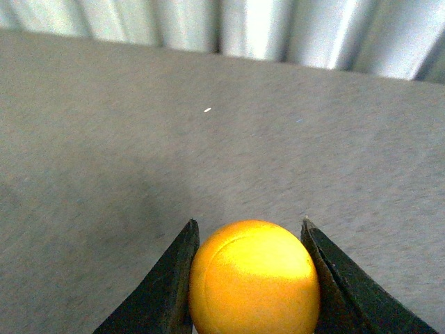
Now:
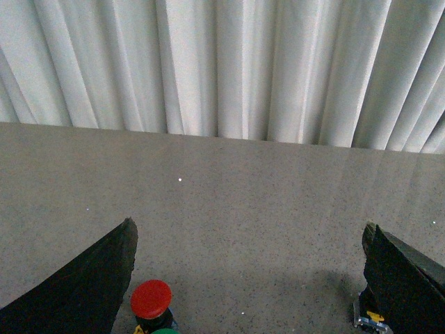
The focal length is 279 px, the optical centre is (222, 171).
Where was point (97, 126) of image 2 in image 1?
[124, 37]
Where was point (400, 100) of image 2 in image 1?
out of view
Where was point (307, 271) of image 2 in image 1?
out of view
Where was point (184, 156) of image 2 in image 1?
[250, 93]
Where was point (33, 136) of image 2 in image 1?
[40, 48]
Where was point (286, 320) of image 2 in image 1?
out of view
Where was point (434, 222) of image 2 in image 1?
out of view
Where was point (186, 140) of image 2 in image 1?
[248, 64]
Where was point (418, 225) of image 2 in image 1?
out of view
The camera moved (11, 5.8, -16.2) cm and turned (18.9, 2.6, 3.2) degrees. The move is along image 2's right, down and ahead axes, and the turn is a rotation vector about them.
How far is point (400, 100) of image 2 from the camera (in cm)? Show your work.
In image 1: out of view, so can't triangulate
Depth ~ 59.6 cm
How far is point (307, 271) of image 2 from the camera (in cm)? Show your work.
In image 1: out of view, so can't triangulate
Depth ~ 36.8 cm
